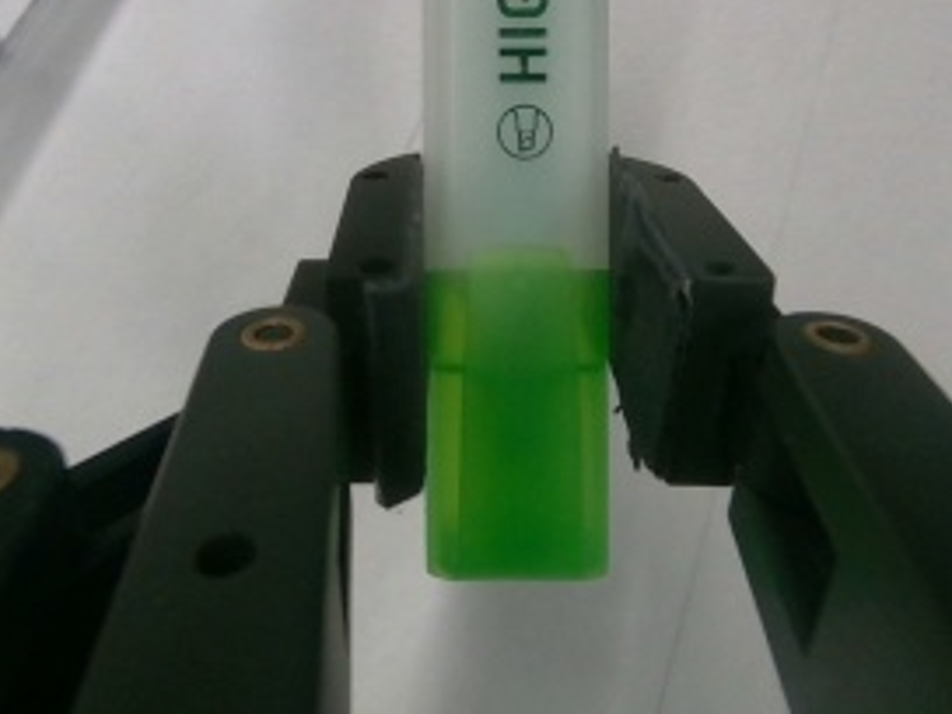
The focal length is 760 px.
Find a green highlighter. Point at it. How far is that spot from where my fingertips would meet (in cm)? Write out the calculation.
Where the fingertips would meet: at (495, 261), depth ≈ 10.8 cm
Green highlighter: at (516, 225), depth ≈ 8.8 cm
Ahead = object depth - fingertip depth = 8.8 - 10.8 = -2.0 cm
Right of the fingertips ≈ 0.2 cm
Down from the fingertips ≈ -0.3 cm
Distance = √(ahead² + right² + down²) = √((-2.0)² + 0.2² + (-0.3)²) = 2.0 cm
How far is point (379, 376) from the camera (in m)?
0.08
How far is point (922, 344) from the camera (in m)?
0.17
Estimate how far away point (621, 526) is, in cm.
15.9
